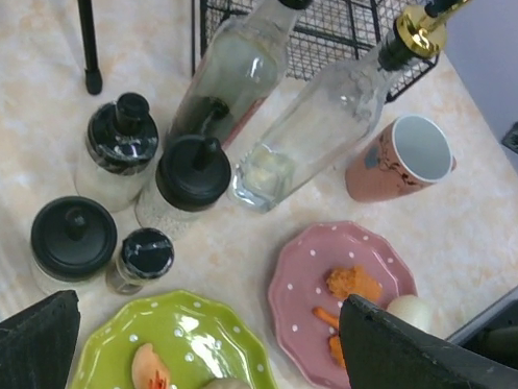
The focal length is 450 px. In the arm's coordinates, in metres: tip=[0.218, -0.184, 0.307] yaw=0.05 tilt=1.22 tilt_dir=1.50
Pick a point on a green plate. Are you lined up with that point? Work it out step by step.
Green plate: pixel (207, 346)
Spot straight below the gripper: (105, 367)
Offset right in the image ≈ 0.098 m
Offset up in the image ≈ 0.022 m
Image right, in the arm's axes = (cos(yaw), sin(yaw)) = (cos(0.05), sin(0.05)) = (0.999, 0.050)
Image up, in the arm's axes = (-sin(yaw), cos(yaw)) = (-0.050, 0.999)
Move = offset right × image right + offset up × image up = 0.098 × (0.999, 0.050) + 0.022 × (-0.050, 0.999) = (0.097, 0.027) m
New position = tip + move = (0.218, -0.184) + (0.097, 0.027) = (0.315, -0.157) m
Length of the move = √(0.097² + 0.027²) = 0.101 m
Lined up (within 0.02 m)? 0.101 ≥ 0.02, so no
